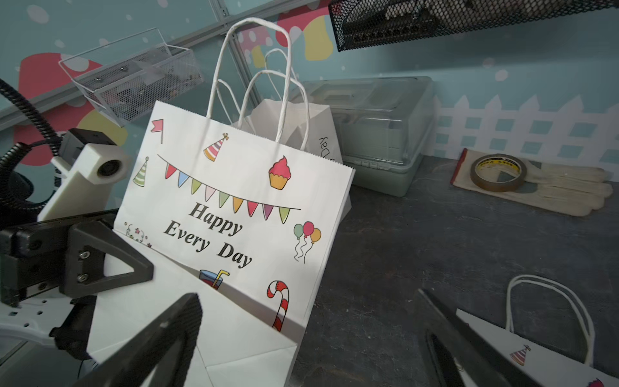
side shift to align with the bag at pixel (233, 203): 68 mm to the left
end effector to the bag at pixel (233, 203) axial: 111 mm
